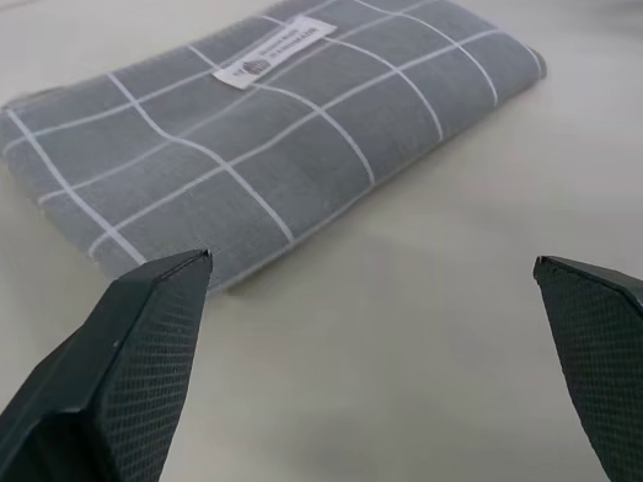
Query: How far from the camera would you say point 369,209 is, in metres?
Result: 0.201 metres.
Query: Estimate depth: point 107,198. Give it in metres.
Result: 0.181 metres.
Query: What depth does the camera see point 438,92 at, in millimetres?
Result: 213 millimetres.
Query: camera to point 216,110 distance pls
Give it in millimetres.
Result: 218 millimetres.
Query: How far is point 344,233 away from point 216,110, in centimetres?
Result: 8.2 centimetres.
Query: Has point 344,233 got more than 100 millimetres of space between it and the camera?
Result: Yes.
